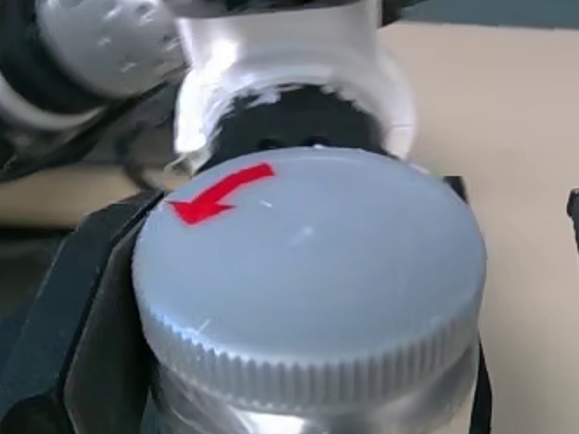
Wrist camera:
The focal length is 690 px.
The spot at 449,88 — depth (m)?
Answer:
Roughly 0.637 m.
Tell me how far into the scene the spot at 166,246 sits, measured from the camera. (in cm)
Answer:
10.3 cm or so.
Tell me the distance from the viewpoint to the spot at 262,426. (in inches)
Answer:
I'd estimate 3.7 in.
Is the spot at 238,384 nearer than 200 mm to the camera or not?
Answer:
yes
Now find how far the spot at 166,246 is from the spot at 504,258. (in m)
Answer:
roughly 0.378 m
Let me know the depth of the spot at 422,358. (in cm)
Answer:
Around 8.9 cm.
